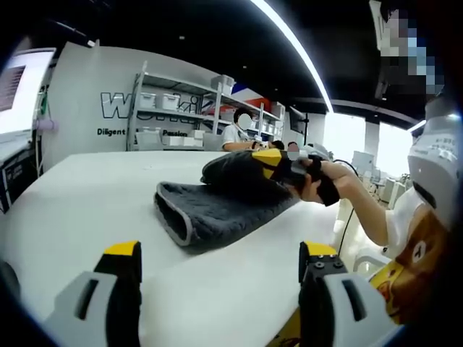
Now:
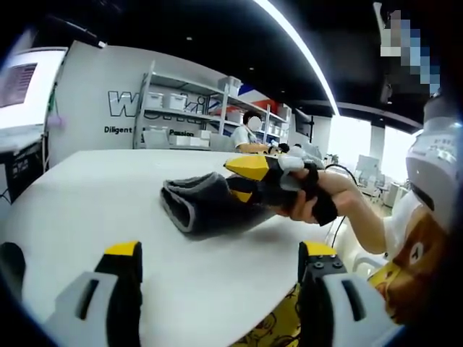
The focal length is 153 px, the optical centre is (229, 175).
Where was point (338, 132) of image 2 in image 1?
[333, 129]
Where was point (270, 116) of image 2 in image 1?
[264, 115]
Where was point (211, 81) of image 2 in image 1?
[204, 80]
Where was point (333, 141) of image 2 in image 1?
[328, 138]
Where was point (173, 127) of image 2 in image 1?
[167, 128]
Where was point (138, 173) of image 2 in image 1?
[130, 177]
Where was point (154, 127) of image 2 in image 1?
[147, 128]
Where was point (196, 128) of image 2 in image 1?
[189, 128]
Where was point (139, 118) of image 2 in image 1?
[132, 120]
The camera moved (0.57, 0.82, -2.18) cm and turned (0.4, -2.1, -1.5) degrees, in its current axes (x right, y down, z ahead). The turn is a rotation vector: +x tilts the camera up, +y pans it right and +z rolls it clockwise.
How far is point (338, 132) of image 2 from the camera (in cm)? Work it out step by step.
Same point in image 1: (333, 129)
Lens distortion: too large to triangulate
Depth by eye ≈ 432.7 cm
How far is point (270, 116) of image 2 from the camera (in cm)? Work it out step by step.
Same point in image 1: (264, 115)
Lens distortion: small
Corrected for the turn = (264, 115) rotated by (-0.4, 2.1, 1.5) degrees = (271, 117)
Shift in x = 271 - 270 = 1 px, too small to triangulate
Depth by eye ≈ 410.0 cm
